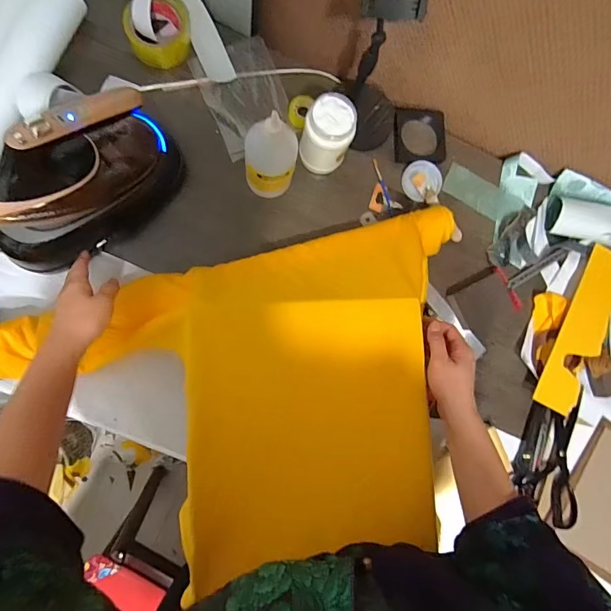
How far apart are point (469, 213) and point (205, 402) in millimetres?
582

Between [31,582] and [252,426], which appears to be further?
[252,426]

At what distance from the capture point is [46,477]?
0.397 m

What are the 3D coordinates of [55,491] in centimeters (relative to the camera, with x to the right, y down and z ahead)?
(-60.9, 45.1, 96.1)

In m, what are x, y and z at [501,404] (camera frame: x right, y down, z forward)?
(0.358, 0.180, 0.721)

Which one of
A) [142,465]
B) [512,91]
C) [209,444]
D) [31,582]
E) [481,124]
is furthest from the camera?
[142,465]

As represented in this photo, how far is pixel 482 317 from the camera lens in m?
0.723

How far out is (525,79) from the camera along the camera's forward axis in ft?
2.018

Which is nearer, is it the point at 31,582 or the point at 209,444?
the point at 31,582

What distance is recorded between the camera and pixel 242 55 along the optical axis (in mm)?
693

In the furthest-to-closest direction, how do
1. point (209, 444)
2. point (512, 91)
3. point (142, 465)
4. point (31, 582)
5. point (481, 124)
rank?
point (142, 465), point (481, 124), point (512, 91), point (209, 444), point (31, 582)

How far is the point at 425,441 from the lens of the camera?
1.718ft

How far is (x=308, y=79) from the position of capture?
71.4 cm

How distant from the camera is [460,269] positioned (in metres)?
0.740

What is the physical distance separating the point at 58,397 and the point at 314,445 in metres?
0.307

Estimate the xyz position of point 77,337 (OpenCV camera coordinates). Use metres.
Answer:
(-0.263, 0.037, 0.456)

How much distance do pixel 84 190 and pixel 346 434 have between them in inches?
19.34

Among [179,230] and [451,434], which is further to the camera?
[179,230]

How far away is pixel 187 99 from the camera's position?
67.5 cm

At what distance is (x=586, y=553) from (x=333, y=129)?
0.816 m

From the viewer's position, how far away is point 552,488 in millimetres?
687

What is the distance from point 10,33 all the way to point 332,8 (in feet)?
1.692

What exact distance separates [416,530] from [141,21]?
85.4 centimetres
